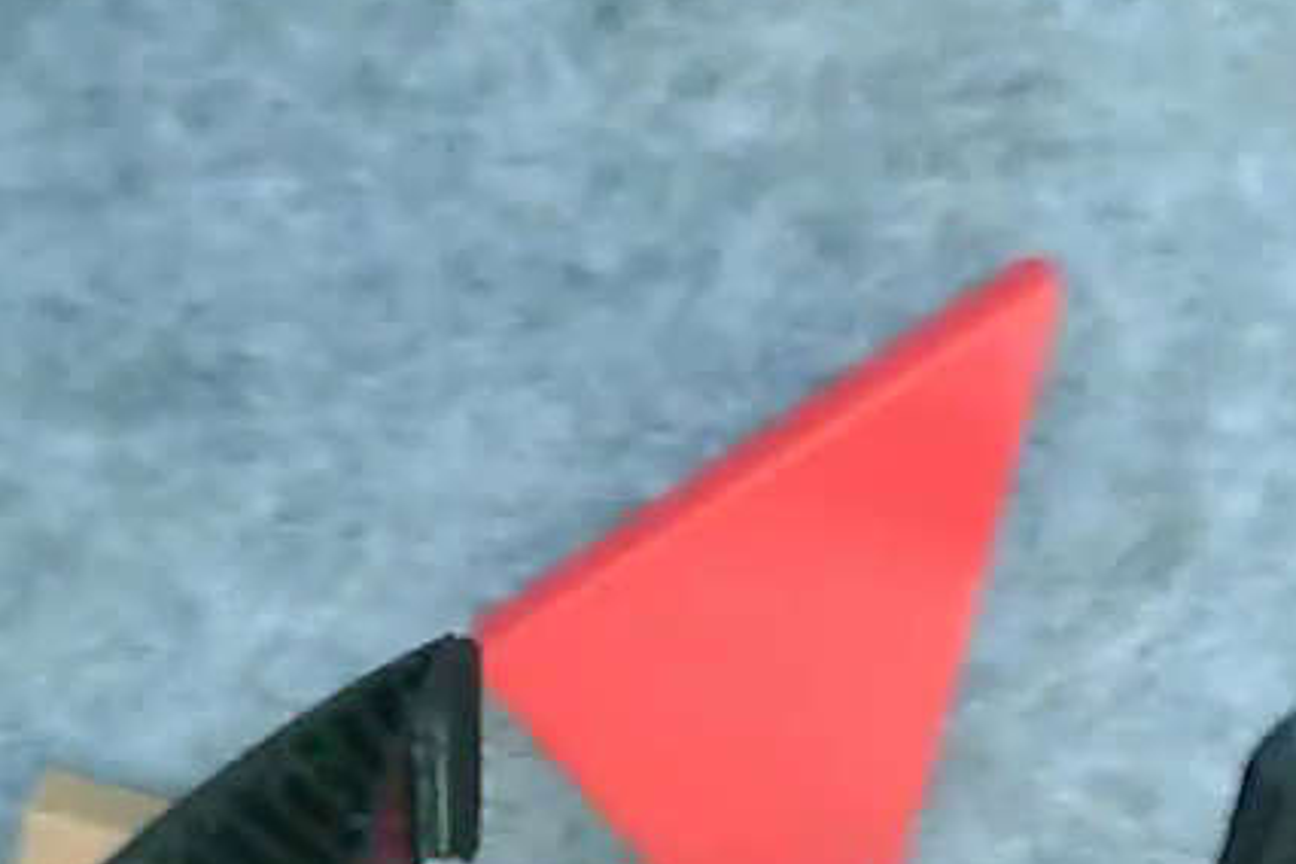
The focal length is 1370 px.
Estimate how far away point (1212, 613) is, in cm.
14.1
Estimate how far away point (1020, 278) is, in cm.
12.6
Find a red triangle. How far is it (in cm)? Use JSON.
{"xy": [737, 664], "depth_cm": 13.7}
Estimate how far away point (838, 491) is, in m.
0.130
